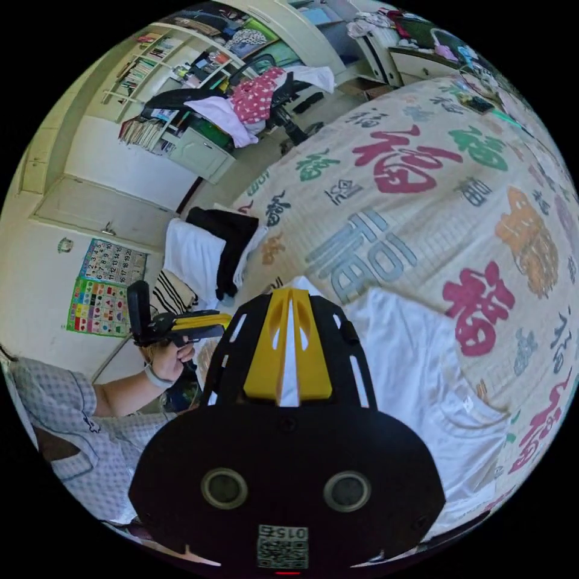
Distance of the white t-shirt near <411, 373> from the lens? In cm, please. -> 16.9
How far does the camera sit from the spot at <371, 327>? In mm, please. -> 208
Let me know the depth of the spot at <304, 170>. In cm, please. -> 31.5
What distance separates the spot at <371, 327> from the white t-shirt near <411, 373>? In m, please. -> 0.082
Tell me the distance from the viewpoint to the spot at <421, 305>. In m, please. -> 0.174
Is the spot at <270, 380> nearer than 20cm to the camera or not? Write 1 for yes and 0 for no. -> 1
